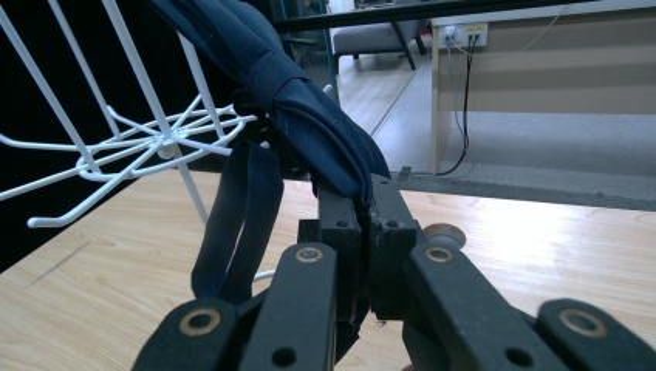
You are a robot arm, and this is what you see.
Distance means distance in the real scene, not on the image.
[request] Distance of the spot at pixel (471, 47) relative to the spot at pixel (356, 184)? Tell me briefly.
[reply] approx 1352 millimeters
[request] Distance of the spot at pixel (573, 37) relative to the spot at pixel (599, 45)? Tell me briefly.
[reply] approx 79 millimeters
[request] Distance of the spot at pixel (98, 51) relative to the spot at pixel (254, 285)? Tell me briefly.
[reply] approx 1197 millimeters
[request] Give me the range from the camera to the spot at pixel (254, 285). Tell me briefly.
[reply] 357 millimeters.
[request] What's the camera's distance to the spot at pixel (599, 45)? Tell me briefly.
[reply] 1070 millimeters from the camera.
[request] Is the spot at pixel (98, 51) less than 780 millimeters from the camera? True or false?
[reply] false
